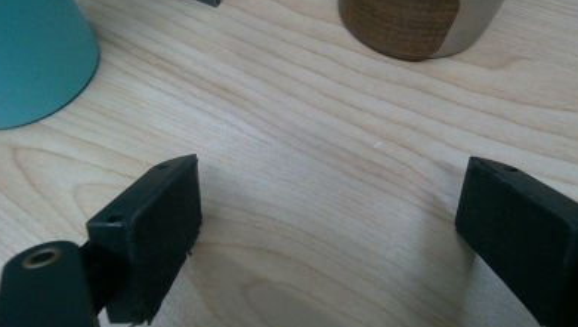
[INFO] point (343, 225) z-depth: 10.1 cm
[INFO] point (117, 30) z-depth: 14.3 cm
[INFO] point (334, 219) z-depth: 10.1 cm
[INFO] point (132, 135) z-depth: 11.8 cm
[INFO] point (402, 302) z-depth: 9.0 cm
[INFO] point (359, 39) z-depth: 13.4 cm
